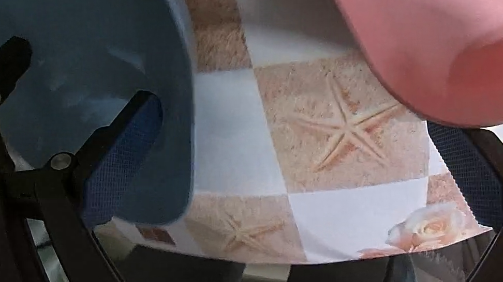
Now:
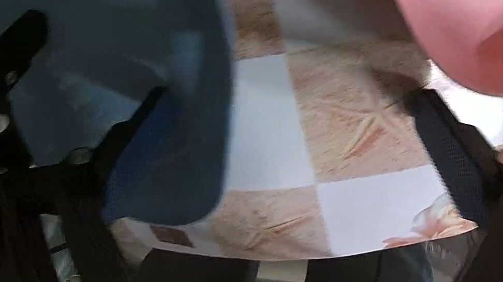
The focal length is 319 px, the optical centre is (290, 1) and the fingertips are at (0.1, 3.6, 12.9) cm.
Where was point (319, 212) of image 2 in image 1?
[292, 220]
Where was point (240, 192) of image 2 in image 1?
[215, 197]
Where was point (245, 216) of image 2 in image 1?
[221, 220]
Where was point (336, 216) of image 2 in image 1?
[310, 225]
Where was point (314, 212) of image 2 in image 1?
[287, 220]
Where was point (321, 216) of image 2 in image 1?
[294, 225]
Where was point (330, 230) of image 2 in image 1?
[304, 238]
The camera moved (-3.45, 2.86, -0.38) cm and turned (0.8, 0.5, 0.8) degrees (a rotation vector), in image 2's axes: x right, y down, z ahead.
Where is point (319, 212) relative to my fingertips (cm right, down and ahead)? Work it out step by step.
Same point in image 1: (292, 220)
Lens distortion: too large to triangulate
Estimated depth ≈ 13.6 cm
Right of the camera ≈ 1.5 cm
Down from the camera ≈ 10.8 cm
Offset = (right, down, depth) − fingertips = (1.5, 10.8, 13.6) − (0.1, 3.6, 12.9) = (1.4, 7.2, 0.7) cm
If I closed now, would that point be between the fingertips? no
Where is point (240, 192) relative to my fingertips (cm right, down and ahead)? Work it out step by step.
Same point in image 1: (215, 197)
Lens distortion: too large to triangulate
Estimated depth ≈ 13.7 cm
Right of the camera ≈ -2.5 cm
Down from the camera ≈ 9.6 cm
Offset = (right, down, depth) − fingertips = (-2.5, 9.6, 13.7) − (0.1, 3.6, 12.9) = (-2.6, 6.0, 0.8) cm
If I closed now, would that point be between the fingertips? no
